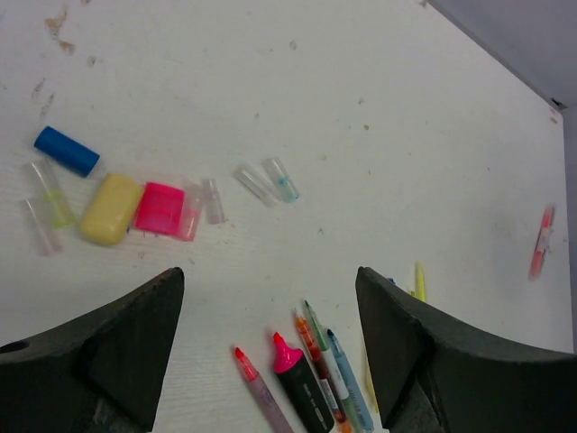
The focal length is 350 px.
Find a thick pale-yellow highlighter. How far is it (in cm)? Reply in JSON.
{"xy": [111, 211], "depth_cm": 20.5}
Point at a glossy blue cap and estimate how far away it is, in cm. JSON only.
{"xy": [67, 151], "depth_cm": 19.9}
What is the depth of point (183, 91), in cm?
25.4
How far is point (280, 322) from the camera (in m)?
0.28
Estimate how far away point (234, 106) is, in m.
0.28
